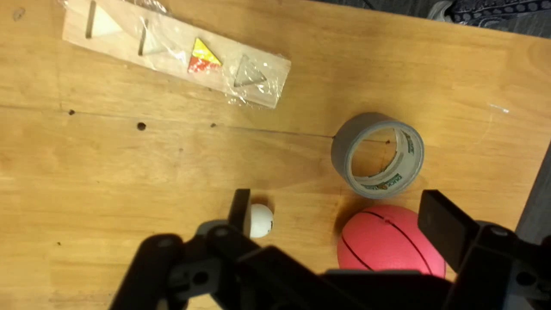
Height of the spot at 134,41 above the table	1.6 centimeters.
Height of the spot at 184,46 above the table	1.7 centimeters.
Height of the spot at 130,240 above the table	0.0 centimeters.
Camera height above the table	35.9 centimeters.
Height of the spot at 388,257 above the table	10.3 centimeters.
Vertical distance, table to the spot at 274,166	0.0 centimeters.
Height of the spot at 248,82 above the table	1.6 centimeters.
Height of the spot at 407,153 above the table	2.6 centimeters.
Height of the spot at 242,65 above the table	1.7 centimeters.
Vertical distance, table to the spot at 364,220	5.7 centimeters.
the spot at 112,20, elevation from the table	1.6 centimeters.
